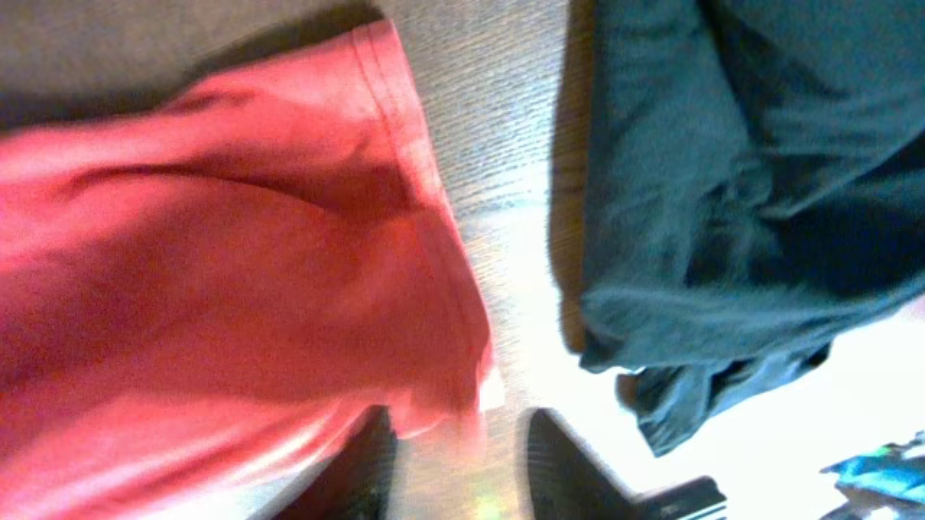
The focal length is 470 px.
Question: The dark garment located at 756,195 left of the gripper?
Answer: No.

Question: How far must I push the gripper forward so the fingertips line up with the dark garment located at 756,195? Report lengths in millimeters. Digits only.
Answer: 125

